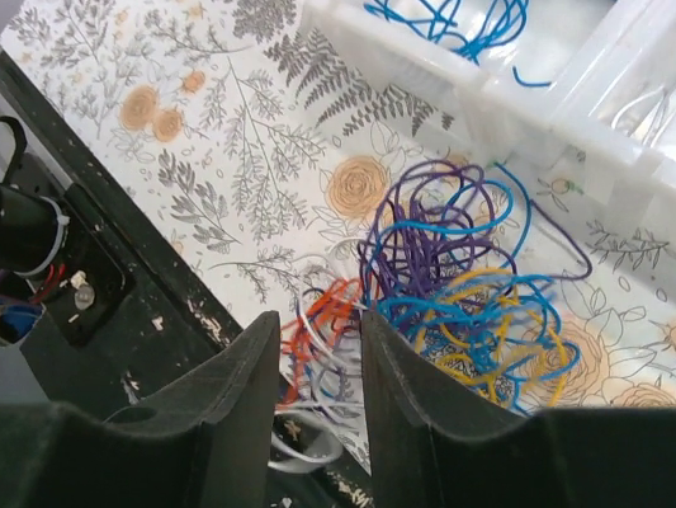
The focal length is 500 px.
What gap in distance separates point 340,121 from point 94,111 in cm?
24.1

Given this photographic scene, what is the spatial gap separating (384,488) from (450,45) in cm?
27.5

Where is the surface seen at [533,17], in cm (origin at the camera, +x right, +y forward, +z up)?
(11.0, 28.4, 13.4)

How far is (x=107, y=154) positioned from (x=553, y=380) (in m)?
0.366

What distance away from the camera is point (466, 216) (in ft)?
0.896

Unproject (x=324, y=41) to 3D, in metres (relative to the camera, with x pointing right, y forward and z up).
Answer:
(-0.010, 0.343, 0.146)

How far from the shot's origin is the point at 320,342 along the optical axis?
0.948 ft

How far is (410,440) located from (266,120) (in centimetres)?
31.1

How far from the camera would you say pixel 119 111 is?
41.2 centimetres

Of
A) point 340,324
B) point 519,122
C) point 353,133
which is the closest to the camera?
point 519,122

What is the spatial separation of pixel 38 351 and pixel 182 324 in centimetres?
13.9

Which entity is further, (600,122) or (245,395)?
(600,122)

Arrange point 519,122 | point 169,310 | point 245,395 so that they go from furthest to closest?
1. point 169,310
2. point 519,122
3. point 245,395

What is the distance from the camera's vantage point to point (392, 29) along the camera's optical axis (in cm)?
22.8

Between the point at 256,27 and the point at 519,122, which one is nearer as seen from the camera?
the point at 519,122

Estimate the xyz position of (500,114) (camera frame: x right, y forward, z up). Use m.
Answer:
(0.067, 0.208, 0.057)

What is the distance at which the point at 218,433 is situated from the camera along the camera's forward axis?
0.215 ft

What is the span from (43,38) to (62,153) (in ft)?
0.474

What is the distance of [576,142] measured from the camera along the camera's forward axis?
7.28 inches

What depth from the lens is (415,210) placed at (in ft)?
0.937

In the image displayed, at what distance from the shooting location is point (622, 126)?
22.0 centimetres

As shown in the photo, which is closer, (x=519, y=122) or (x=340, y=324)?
(x=519, y=122)

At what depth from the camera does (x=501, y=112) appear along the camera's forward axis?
204 millimetres
